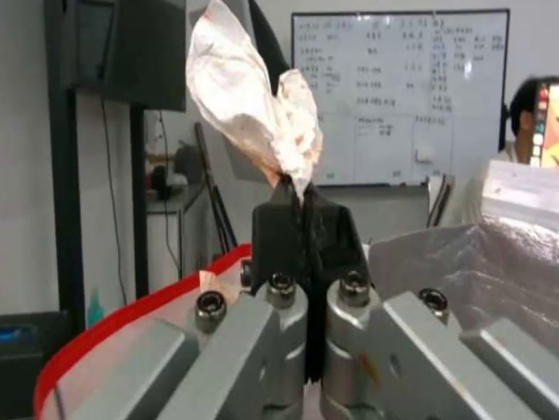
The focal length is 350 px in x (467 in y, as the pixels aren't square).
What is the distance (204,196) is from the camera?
9.227 ft

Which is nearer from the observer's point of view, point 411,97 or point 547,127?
point 547,127

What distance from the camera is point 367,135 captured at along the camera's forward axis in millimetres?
2828

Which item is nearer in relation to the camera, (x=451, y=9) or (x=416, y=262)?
(x=416, y=262)

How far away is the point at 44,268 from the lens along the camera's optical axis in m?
0.809

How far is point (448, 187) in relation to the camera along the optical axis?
199.8 centimetres

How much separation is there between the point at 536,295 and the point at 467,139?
3034mm

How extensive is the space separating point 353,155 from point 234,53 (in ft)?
9.178

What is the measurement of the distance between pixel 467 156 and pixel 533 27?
914 mm

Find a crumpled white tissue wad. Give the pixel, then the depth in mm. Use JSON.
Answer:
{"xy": [252, 119], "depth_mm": 126}

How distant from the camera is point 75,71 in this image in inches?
27.03

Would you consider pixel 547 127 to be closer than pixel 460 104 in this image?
Yes

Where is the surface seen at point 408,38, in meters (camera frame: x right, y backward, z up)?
(0.983, -2.704, 0.985)

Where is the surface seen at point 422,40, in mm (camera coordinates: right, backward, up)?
(1096, -2714, 979)

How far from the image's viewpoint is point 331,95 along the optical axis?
274.8 centimetres

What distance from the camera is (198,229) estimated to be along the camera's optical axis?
104.02 inches

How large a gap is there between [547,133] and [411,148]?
6.127ft

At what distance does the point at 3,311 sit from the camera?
2.271ft
